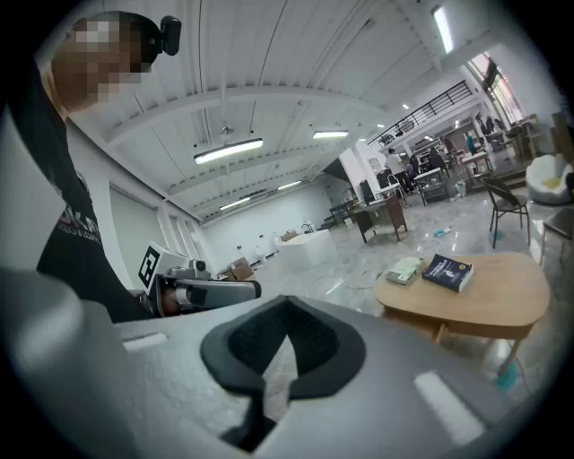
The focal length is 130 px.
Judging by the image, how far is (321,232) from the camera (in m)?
2.98

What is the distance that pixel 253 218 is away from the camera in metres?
4.97

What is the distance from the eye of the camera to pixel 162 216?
2236mm

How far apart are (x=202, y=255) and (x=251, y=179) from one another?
2904 millimetres

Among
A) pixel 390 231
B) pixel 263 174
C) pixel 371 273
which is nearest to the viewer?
pixel 371 273

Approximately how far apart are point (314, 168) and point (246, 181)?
2777 millimetres

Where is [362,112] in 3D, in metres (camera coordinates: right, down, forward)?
(1.944, -3.054, 2.626)

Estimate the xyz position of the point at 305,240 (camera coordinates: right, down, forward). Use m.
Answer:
(0.366, 0.256, 2.912)

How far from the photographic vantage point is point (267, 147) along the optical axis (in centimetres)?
292.4

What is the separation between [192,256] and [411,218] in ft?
17.66

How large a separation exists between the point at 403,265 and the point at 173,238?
3450 mm

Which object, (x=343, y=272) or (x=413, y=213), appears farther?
(x=413, y=213)

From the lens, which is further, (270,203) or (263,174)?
(270,203)

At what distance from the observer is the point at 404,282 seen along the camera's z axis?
0.63 metres

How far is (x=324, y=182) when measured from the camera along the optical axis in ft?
17.31

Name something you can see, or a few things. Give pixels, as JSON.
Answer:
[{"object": "table", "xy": [475, 297]}]

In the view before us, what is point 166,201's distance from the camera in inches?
102.83

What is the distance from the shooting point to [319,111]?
7.445 ft
